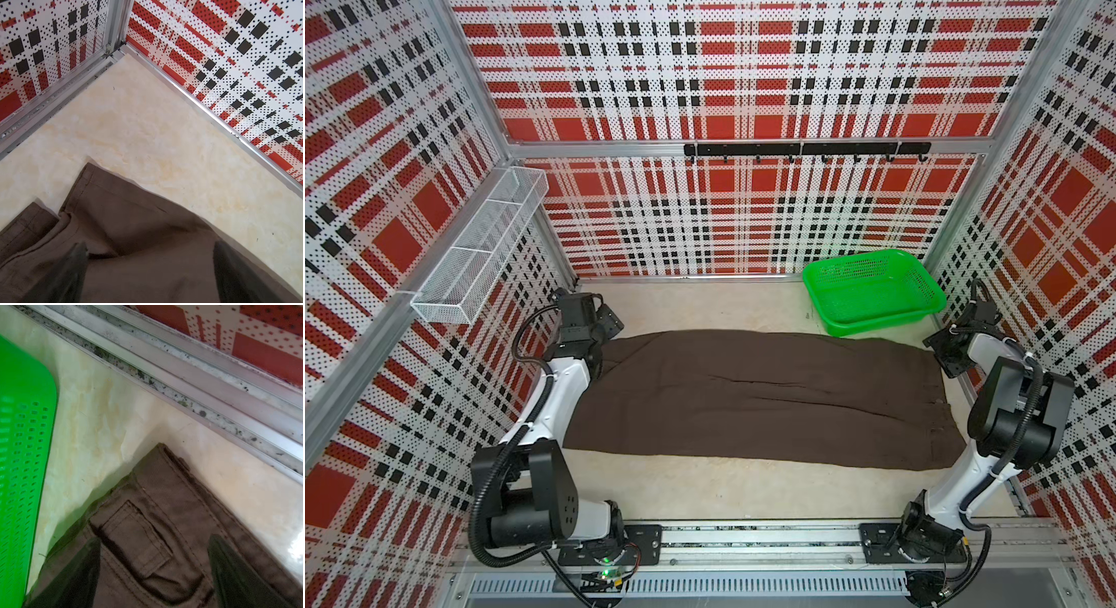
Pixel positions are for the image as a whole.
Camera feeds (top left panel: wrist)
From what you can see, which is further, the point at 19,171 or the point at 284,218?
the point at 284,218

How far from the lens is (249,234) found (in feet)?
1.16

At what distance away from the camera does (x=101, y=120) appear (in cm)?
32.5

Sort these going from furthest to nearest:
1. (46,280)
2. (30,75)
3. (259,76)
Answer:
(259,76)
(30,75)
(46,280)

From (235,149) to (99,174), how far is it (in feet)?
1.05

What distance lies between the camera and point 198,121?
418mm

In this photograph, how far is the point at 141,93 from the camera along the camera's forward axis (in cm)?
38.3

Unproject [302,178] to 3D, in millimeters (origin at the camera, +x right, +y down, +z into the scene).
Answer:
(423, 70, 504)

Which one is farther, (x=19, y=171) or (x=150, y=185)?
(x=150, y=185)

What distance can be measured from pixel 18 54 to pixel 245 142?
51.6 cm

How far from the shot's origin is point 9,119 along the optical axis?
314 mm

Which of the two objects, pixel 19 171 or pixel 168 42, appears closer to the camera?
pixel 19 171

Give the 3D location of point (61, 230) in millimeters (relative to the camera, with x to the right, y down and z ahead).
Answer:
(-122, 101, 240)

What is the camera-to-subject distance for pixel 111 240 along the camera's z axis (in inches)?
10.24

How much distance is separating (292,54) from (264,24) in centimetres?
7.3

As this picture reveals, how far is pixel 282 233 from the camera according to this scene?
388 millimetres

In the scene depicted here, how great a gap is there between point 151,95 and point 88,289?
1.102ft

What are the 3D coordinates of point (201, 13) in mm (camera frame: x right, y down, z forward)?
(95, -247, 341)

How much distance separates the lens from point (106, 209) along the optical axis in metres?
0.27

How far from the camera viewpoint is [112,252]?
9.96 inches

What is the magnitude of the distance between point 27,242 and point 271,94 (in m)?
0.50

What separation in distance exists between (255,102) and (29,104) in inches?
19.09

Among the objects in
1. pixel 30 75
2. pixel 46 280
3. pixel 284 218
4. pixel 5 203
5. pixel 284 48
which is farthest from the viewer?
pixel 284 218
